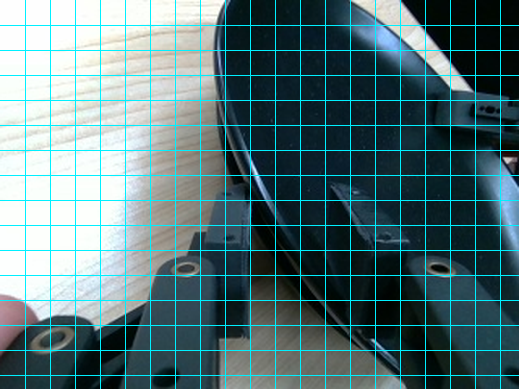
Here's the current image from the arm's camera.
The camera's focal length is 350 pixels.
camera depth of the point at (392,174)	19.6 centimeters
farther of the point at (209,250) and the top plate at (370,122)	The top plate at (370,122)
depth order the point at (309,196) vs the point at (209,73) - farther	The point at (209,73)
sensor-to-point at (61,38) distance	15.7 centimeters
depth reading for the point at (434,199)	20.0 centimeters
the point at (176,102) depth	17.4 centimeters
